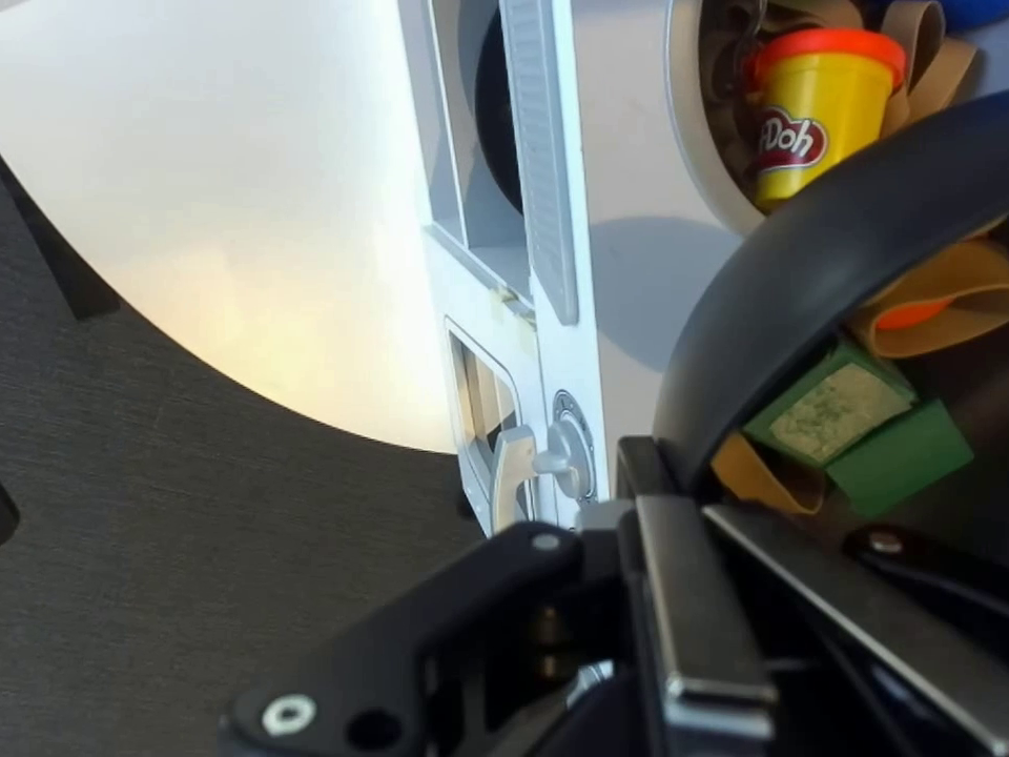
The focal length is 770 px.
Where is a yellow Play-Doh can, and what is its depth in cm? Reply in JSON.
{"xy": [825, 115], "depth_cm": 26.2}
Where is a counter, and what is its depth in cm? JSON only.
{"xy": [641, 159], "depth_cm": 25.1}
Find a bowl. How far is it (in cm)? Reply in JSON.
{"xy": [818, 246], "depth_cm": 12.7}
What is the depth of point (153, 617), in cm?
157.0
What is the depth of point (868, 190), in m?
0.13
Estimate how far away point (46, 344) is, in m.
1.33
